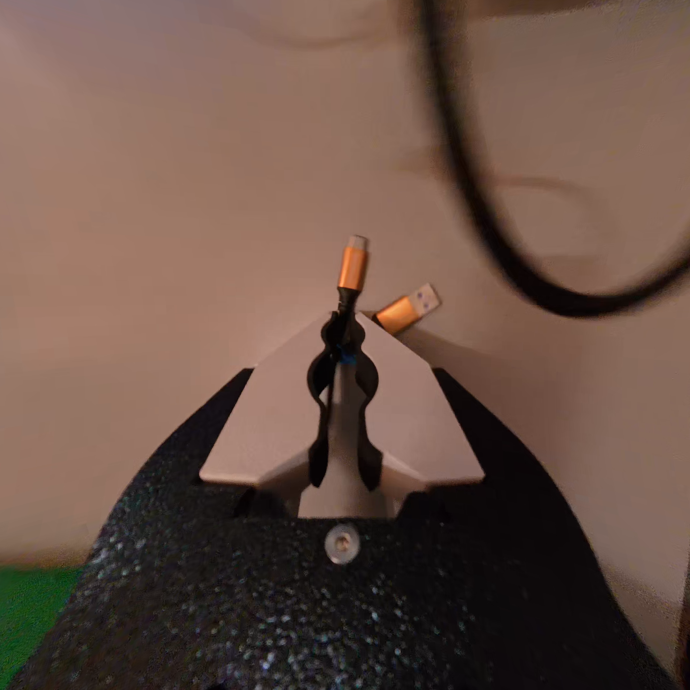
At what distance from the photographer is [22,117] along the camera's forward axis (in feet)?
0.623

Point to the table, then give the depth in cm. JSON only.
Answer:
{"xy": [149, 187], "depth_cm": 17.5}

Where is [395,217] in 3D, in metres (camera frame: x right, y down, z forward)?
(0.026, -0.066, 0.149)

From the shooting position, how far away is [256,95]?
0.525 feet

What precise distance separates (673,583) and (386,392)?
0.168 m

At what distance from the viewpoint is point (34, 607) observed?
6.22 inches

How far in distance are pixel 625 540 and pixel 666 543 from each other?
0.016 metres

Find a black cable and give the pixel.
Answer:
(345, 304)

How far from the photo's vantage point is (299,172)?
15.7cm

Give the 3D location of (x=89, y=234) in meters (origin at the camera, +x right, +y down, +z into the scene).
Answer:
(-0.162, -0.070, 0.184)

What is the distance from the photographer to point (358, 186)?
152mm

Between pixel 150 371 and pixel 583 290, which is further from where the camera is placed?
pixel 150 371

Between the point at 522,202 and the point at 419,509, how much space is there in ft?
0.477

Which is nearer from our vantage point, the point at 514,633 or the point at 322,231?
the point at 514,633

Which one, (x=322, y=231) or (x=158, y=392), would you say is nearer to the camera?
(x=322, y=231)

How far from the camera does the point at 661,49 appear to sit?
124 mm

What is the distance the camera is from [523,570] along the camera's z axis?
47 millimetres

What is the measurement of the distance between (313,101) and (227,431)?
0.565 feet

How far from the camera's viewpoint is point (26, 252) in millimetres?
193
